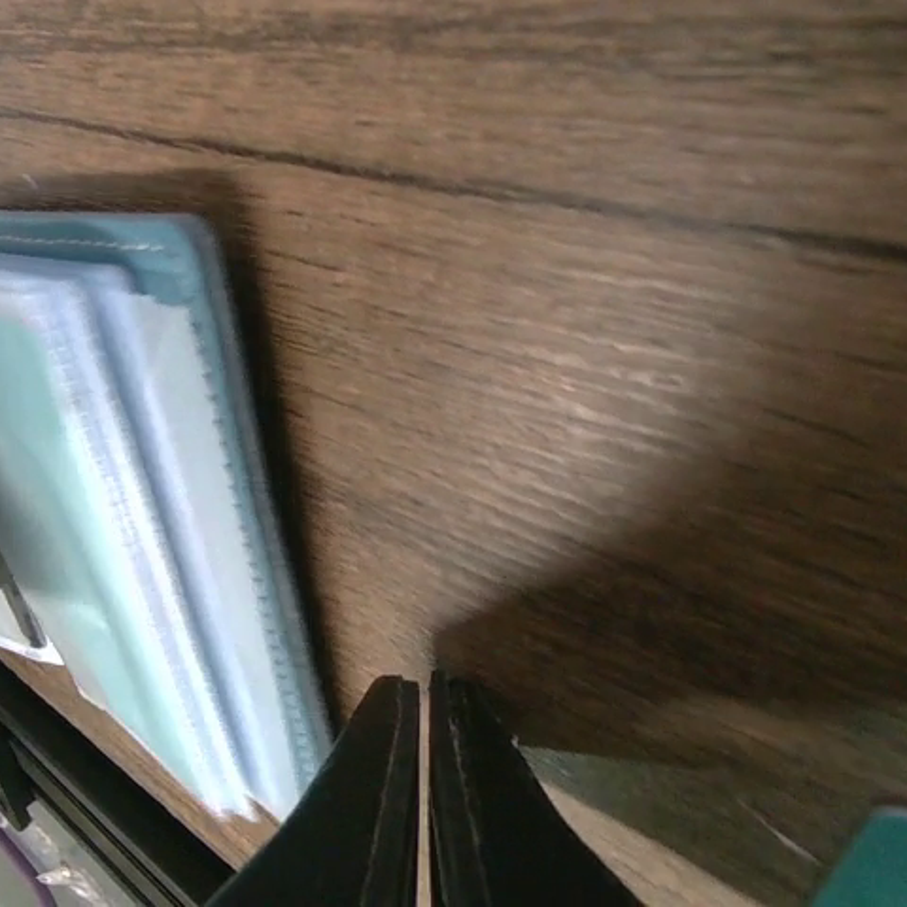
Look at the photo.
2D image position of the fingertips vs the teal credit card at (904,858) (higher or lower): higher
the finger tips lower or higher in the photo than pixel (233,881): higher
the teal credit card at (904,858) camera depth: 0.06 m
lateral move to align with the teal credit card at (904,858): 0.04 m to the right
